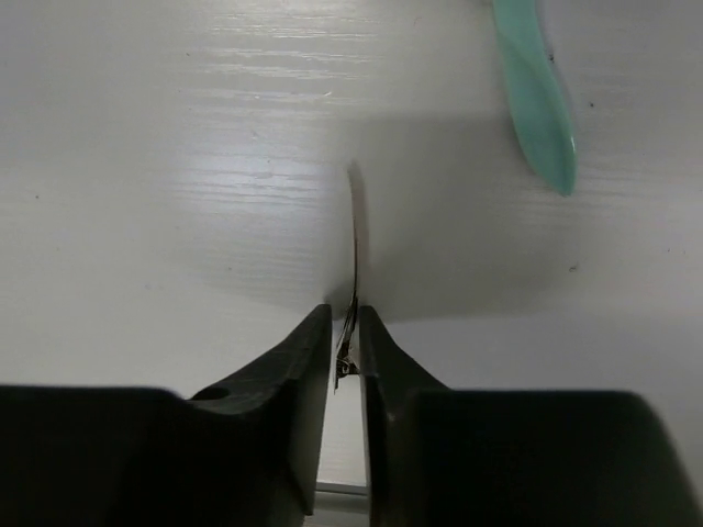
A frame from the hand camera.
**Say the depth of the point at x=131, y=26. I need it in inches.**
4.1in.

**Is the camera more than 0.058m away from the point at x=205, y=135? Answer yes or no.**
Yes.

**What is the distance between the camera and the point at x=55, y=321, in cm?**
16.9cm.

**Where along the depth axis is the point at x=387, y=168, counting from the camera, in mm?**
118mm.

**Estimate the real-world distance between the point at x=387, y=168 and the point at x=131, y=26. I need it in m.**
0.072m.

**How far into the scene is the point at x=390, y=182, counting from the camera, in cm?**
12.0cm.

